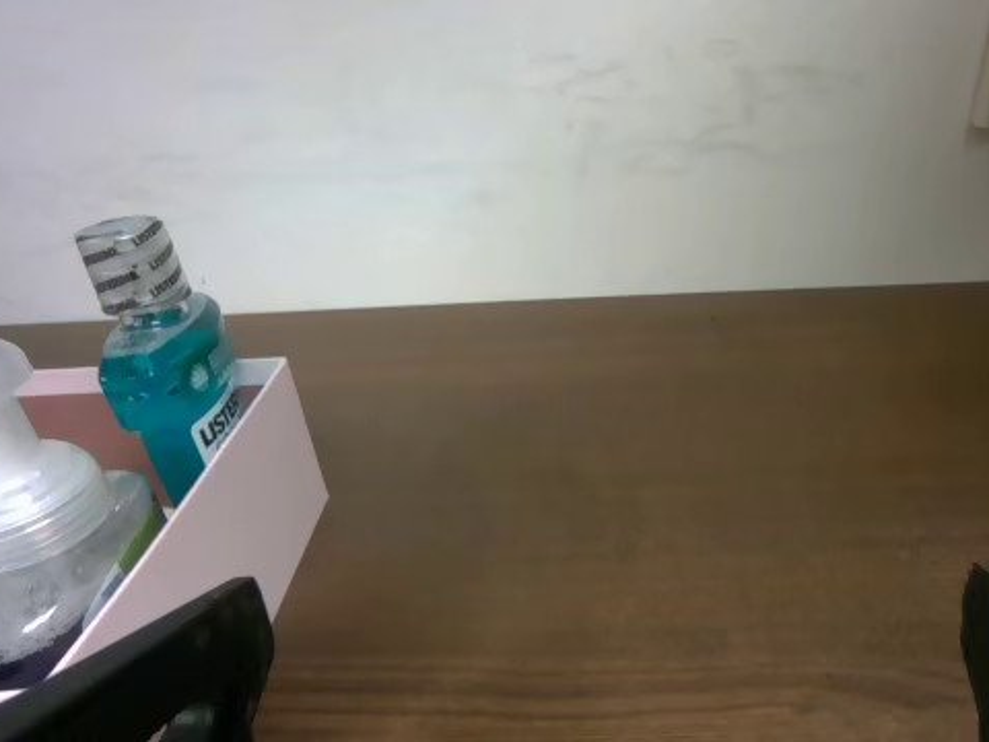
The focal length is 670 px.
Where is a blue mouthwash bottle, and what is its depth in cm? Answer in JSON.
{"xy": [167, 353], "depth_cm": 26.9}
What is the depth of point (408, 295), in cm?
62.5
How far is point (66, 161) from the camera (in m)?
0.558
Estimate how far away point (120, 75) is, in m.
0.525
